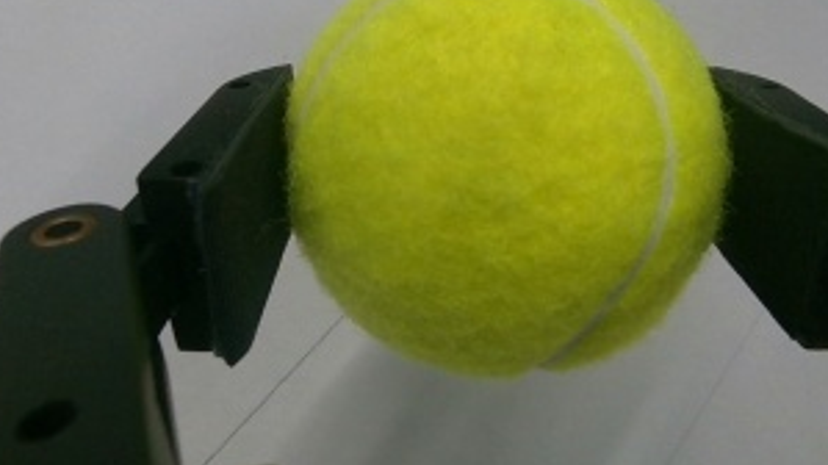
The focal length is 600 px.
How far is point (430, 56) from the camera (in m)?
0.08
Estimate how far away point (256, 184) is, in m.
0.09
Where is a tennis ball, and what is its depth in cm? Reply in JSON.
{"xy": [508, 134], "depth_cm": 7.9}
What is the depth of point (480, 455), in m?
0.16
